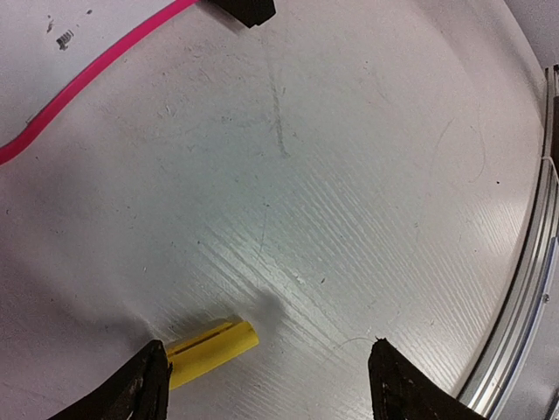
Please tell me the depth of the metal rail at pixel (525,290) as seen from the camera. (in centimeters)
I'd estimate 21.1 centimeters.
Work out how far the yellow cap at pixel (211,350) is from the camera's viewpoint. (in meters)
0.107 meters from the camera.
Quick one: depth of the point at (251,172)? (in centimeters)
Roughly 12.6 centimeters.
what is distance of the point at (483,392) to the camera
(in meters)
The camera is 0.178 meters from the point at (483,392).
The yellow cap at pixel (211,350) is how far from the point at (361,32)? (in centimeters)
About 19.2 centimeters apart.
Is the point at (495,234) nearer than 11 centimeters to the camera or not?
No
